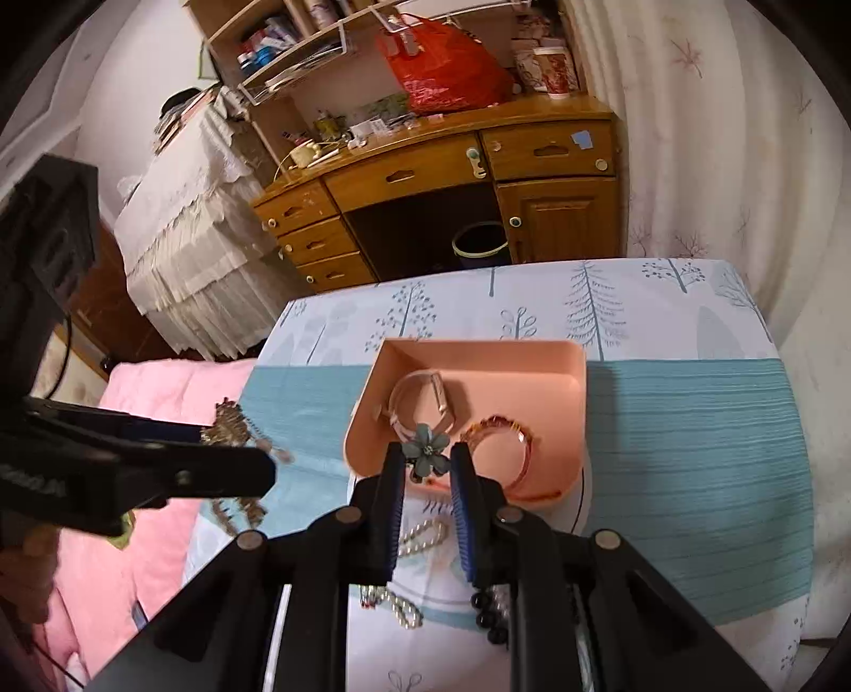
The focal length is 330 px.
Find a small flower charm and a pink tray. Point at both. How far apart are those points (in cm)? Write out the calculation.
Small flower charm: at (424, 450), depth ~ 13.1 cm
Pink tray: at (533, 382), depth ~ 27.2 cm
Offset in the image plane ~ 9.5 cm
Depth offset = 27.2 - 13.1 = 14.1 cm
Straight-line distance = sqrt(offset in the image plane**2 + depth offset**2) = sqrt(9.5**2 + 14.1**2) = 17.0 cm
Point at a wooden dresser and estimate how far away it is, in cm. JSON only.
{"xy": [379, 212], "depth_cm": 111.3}
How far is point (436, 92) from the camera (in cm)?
67.9
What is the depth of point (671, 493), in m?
0.177
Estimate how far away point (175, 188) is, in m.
0.962
